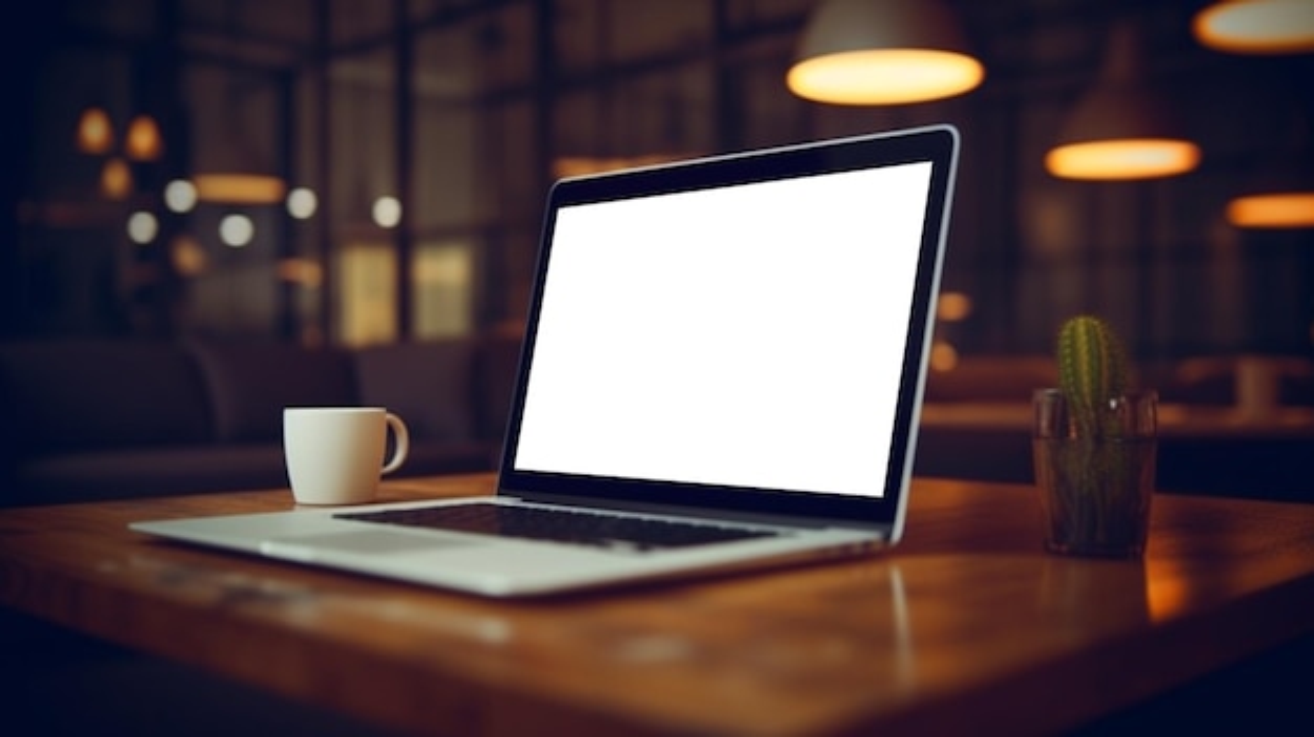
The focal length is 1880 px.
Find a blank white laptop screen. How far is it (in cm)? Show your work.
Location: (727, 343)
Edge pixels: (525, 402), (916, 267)
Span in the image = √((916 - 525)² + (402 - 267)²) = 414 px
Real span ≈ 24.7 cm
Distance = focal length × real span / span in the image = 1880 × 24.7 / 414 = 112.2 cm
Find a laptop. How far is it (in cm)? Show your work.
Location: (685, 378)
Edge pixels: (162, 536), (949, 202)
Span in the image = √((949 - 162)² + (536 - 202)²) = 855 px
Real span ≈ 50.0 cm
Distance = focal length × real span / span in the image = 1880 × 50.0 / 855 = 109.9 cm
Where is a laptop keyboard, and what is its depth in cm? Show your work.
Location: (563, 525)
Edge pixels: (341, 517), (777, 534)
Span in the image = √((777 - 341)² + (534 - 517)²) = 436 px
Real span ≈ 24.6 cm
Distance = focal length × real span / span in the image = 1880 × 24.6 / 436 = 106.1 cm
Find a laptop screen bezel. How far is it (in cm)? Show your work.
Location: (758, 173)
Edge pixels: (536, 496), (956, 131)
Span in the image = √((956 - 536)² + (496 - 131)²) = 556 px
Real span ≈ 32.2 cm
Distance = focal length × real span / span in the image = 1880 × 32.2 / 556 = 108.9 cm
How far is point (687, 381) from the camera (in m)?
1.141
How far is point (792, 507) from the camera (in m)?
1.056
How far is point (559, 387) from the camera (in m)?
1.230
